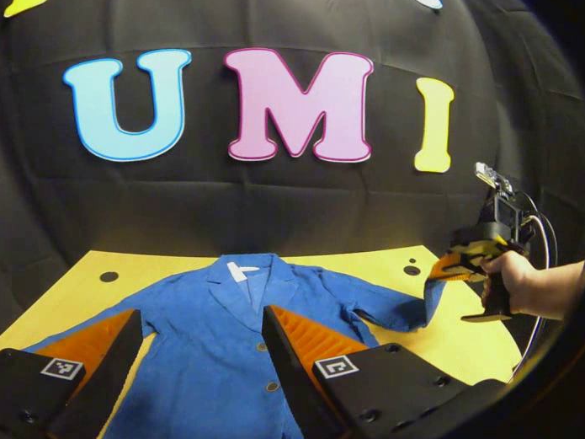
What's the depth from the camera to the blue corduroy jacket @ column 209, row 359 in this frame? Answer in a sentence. Its depth is about 402 mm.
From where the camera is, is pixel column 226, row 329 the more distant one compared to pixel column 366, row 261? no
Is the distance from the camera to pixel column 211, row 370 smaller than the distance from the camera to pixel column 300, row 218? yes
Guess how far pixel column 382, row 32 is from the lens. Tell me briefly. Roughly 500 mm from the viewpoint.
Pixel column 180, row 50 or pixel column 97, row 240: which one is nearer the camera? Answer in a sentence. It's pixel column 180, row 50.
